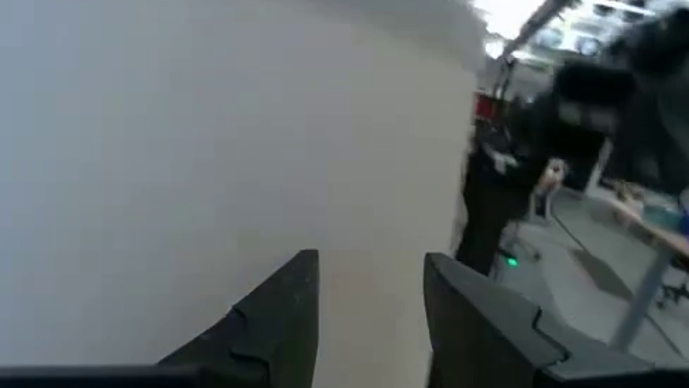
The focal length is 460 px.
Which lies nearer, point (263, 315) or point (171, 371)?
point (171, 371)

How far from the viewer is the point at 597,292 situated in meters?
3.673

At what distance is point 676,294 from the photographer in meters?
4.336

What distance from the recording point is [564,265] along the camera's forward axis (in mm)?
3970

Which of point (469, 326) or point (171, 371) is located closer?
point (171, 371)

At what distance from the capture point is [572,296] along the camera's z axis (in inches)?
137.92

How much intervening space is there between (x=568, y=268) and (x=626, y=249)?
0.724 m

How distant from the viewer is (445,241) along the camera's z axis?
15.4 cm

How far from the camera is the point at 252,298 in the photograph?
7.9 centimetres

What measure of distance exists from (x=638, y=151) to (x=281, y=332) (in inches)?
9.70

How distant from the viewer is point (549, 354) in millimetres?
62

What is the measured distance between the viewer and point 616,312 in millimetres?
3438

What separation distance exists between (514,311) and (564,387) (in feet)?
0.070

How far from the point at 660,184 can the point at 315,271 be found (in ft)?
0.706

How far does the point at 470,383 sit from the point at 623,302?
4198 millimetres

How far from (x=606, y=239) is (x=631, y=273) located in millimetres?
549

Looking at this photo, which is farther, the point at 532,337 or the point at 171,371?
the point at 532,337

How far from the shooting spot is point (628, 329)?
131.81 inches

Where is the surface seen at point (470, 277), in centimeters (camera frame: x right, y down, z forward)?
(2.5, 1.6, 9.1)

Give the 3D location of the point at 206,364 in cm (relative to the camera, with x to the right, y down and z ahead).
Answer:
(-1.8, 2.2, 5.7)

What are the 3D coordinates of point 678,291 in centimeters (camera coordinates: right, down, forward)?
(312.7, 91.3, 433.6)
